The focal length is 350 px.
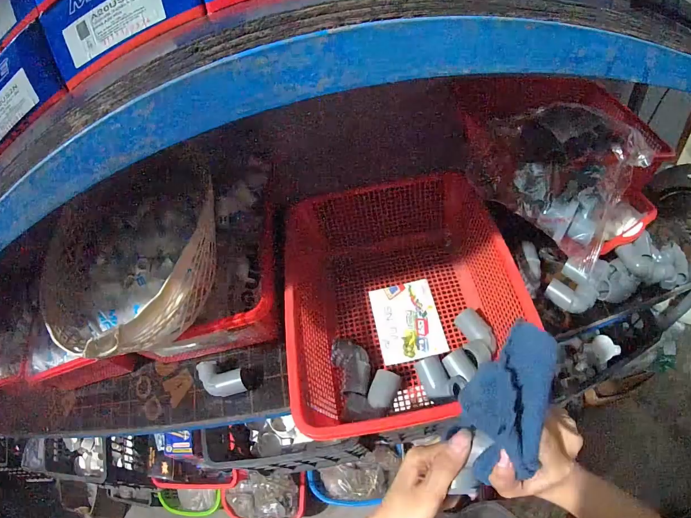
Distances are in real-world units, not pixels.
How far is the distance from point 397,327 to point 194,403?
328 millimetres

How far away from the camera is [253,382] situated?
0.452m

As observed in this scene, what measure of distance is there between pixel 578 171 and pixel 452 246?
247 millimetres

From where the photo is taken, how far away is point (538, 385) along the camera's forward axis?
0.176 metres

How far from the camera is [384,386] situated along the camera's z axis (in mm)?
392

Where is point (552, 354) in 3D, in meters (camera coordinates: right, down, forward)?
(0.130, 0.059, 0.184)

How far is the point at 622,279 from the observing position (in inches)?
16.06

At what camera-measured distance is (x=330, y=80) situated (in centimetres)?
13.1

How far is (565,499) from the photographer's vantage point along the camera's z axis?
189 millimetres

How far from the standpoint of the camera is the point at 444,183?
0.541 meters

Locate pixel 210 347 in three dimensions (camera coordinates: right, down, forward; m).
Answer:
(-0.208, 0.127, 0.482)

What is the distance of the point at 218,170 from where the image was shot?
0.496 m

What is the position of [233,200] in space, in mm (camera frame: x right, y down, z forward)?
(-167, -88, 492)

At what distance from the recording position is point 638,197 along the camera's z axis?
17.45 inches
